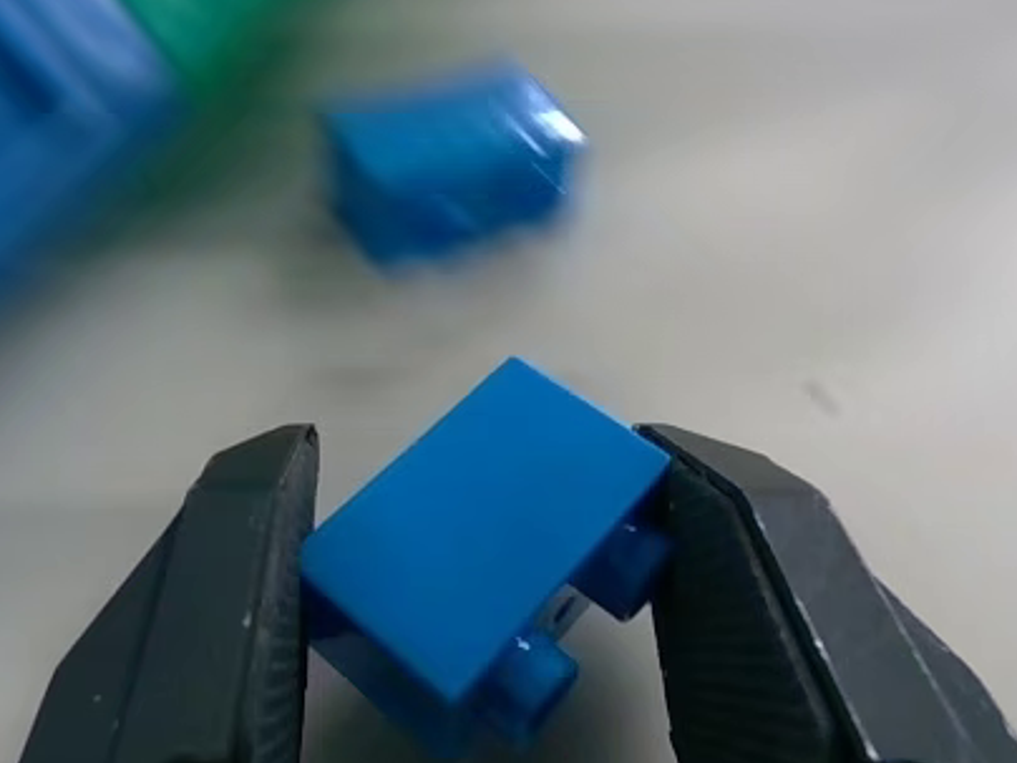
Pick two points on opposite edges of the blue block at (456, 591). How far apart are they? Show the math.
Physical size ≈ 3.5 cm
Edges: (368, 695), (606, 416)
Apparent size = √((606 - 368)² + (695 - 416)²) = 367 px
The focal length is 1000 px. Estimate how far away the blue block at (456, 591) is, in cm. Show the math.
Distance = focal length · physical size / apparent size = 1000 · 3.5 / 367 = 9.5 cm
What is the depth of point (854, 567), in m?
0.07
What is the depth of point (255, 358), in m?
0.13
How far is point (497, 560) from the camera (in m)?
0.09
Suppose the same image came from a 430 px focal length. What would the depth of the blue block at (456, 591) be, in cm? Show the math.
Distance = focal length · physical size / apparent size = 430 · 3.5 / 367 = 4.1 cm
